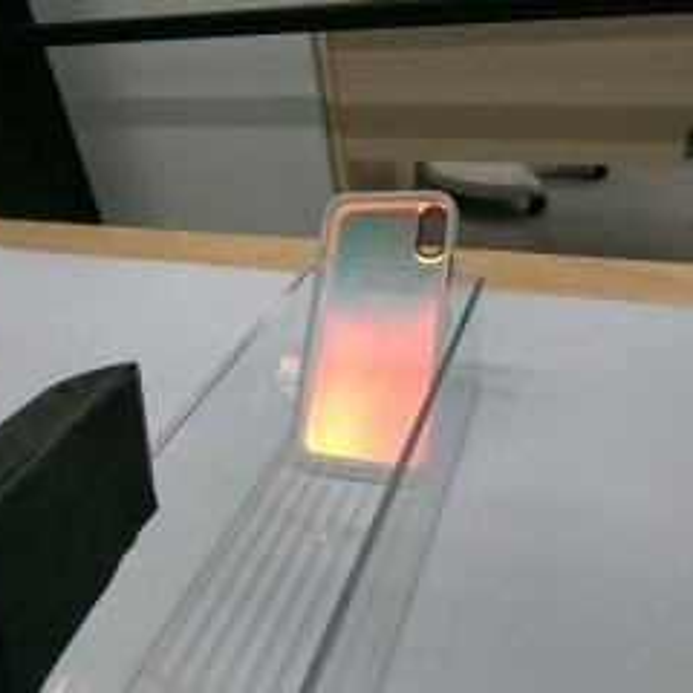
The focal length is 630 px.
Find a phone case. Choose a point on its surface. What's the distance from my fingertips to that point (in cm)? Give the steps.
Where the fingertips would meet: at (431, 382), depth ≈ 11.2 cm
Phone case: at (385, 261), depth ≈ 33.3 cm
Ahead = object depth − fingertip depth = 33.3 − 11.2 = 22.1 cm
Right of the fingertips ≈ -0.7 cm
Down from the fingertips ≈ -5.1 cm
Total distance = √(ahead² + right² + down²) = √(22.1² + (-0.7)² + (-5.1)²) = 22.7 cm
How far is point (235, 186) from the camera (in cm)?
169.1
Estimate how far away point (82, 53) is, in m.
1.588
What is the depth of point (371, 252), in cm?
33.6
